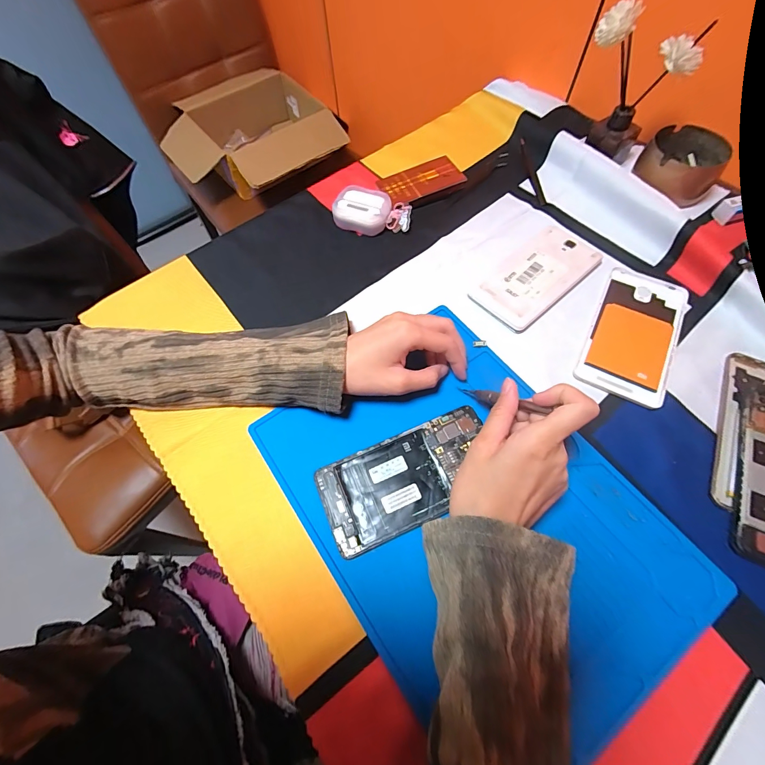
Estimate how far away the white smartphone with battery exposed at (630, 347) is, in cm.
35.9
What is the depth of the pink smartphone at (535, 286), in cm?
39.2
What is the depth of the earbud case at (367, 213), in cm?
43.6
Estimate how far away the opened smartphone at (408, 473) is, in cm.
29.9
